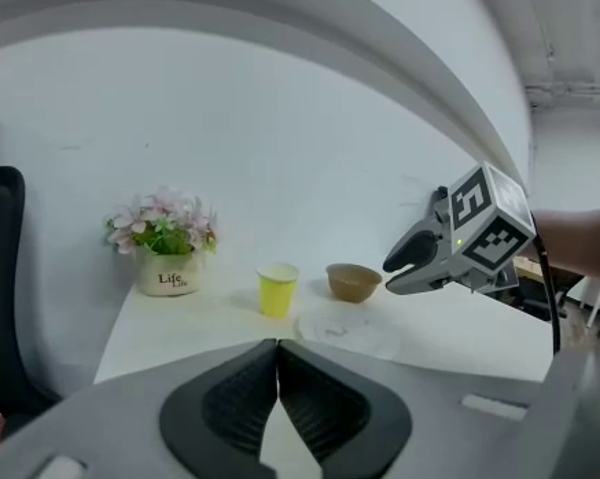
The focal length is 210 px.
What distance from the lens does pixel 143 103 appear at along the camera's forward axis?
31.3 centimetres

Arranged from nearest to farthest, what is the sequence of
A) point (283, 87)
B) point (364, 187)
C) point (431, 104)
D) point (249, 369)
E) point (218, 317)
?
point (249, 369) < point (218, 317) < point (283, 87) < point (364, 187) < point (431, 104)

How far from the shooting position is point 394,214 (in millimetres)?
790

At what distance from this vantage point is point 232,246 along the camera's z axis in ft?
1.60

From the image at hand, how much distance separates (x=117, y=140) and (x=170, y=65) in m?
0.20

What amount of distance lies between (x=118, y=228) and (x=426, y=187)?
1.09 m

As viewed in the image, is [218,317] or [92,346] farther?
[92,346]

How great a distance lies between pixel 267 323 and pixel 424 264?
9.51 inches

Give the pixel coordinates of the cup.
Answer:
(279, 286)

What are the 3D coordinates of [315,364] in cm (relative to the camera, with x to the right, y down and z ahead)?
(0.7, 5.3, 8.0)

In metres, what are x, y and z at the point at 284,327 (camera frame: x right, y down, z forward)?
(-0.022, 0.137, 0.306)

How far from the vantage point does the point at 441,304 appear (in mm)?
420

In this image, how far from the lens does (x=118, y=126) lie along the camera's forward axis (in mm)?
299

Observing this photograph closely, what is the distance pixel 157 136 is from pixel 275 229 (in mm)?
356

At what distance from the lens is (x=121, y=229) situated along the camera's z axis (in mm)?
263

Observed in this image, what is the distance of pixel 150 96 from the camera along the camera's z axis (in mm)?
316

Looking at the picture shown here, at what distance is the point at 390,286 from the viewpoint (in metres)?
0.28

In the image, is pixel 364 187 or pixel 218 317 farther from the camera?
pixel 364 187
